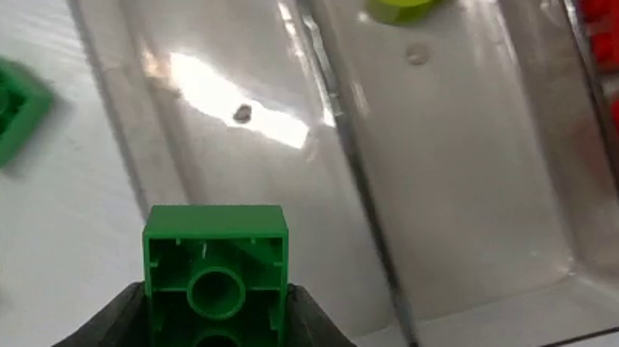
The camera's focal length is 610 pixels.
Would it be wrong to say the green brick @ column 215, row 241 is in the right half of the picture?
yes
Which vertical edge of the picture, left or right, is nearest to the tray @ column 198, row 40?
left
